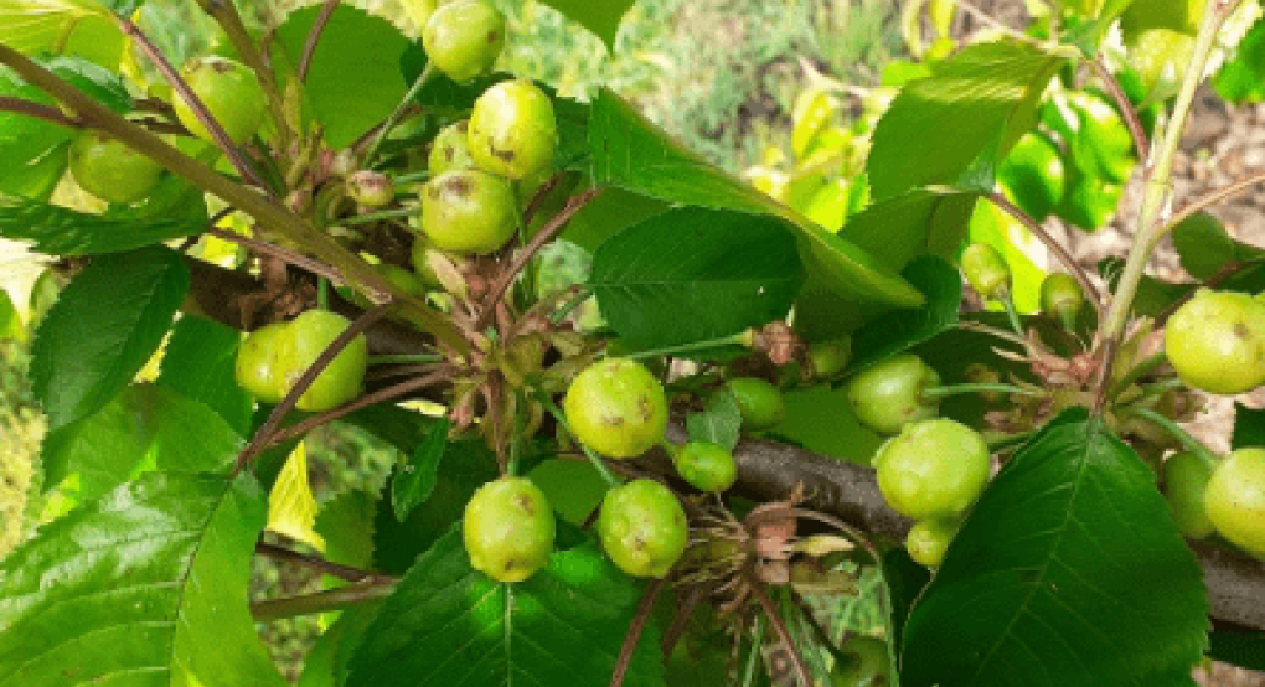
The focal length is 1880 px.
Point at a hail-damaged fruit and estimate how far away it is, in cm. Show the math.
Position in the image: (616, 408)
Endpoints: (571, 383), (661, 433)
Size in pixels = √((661 − 571)² + (433 − 383)²) = 103 px
True size ≈ 1.3 cm
Distance = focal length × true size / size in pixels = 1880 × 1.3 / 103 = 23.7 cm
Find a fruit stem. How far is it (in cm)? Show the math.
Position in the image: (192, 102)
Endpoints: (122, 16), (272, 190)
Size in pixels = √((272 − 122)² + (190 − 16)²) = 230 px
True size ≈ 3.1 cm
Distance = focal length × true size / size in pixels = 1880 × 3.1 / 230 = 25.3 cm
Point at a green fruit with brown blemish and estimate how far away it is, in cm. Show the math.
Position in the image: (509, 528)
Endpoints: (507, 580), (509, 478)
Size in pixels = √((509 − 507)² + (580 − 478)²) = 102 px
True size ≈ 1.3 cm
Distance = focal length × true size / size in pixels = 1880 × 1.3 / 102 = 24.0 cm
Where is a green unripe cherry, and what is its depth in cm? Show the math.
Position in the image: (933, 470)
Endpoints: (878, 484), (989, 454)
Size in pixels = √((989 − 878)² + (484 − 454)²) = 115 px
True size ≈ 1.4 cm
Distance = focal length × true size / size in pixels = 1880 × 1.4 / 115 = 22.9 cm
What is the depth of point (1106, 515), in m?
0.231
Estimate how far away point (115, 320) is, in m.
0.257
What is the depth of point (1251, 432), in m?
0.281
